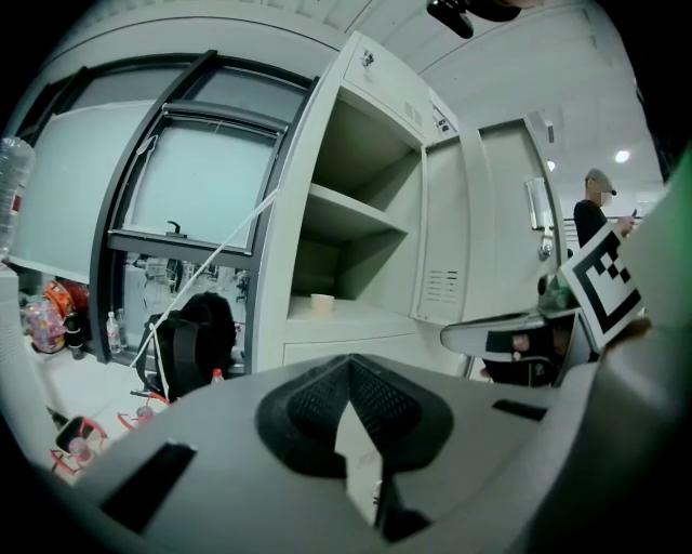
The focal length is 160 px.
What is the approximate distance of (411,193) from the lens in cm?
37.7

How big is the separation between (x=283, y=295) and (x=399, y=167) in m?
0.481

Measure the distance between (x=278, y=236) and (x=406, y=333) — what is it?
273mm

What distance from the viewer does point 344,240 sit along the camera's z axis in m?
0.602

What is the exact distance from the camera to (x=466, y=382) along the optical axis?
0.060 metres

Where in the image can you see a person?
(593,216)

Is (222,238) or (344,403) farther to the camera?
(222,238)

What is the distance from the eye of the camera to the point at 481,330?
0.109 m

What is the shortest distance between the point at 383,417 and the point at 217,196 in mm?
1068

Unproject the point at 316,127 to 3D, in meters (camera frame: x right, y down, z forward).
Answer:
(-0.045, -0.217, 0.187)

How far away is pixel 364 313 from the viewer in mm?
311

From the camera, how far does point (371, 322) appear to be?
9.73 inches

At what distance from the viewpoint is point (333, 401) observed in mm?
86

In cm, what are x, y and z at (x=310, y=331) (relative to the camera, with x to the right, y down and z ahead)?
(-4.6, 7.1, 19.7)

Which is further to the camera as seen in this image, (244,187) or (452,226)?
(244,187)

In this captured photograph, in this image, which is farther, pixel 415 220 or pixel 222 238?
pixel 222 238

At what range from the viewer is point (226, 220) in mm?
723

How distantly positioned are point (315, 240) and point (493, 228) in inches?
21.50
